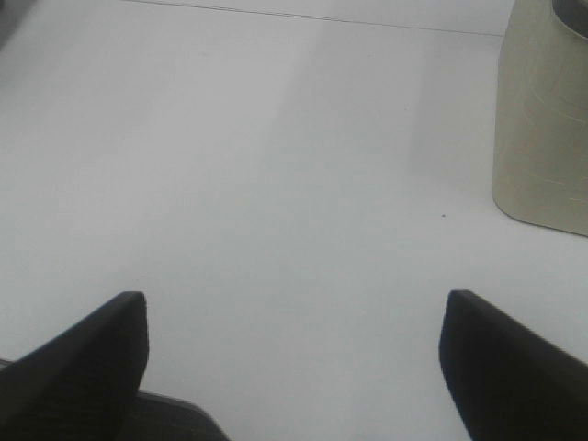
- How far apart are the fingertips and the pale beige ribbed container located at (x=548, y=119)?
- approx. 12.8 in
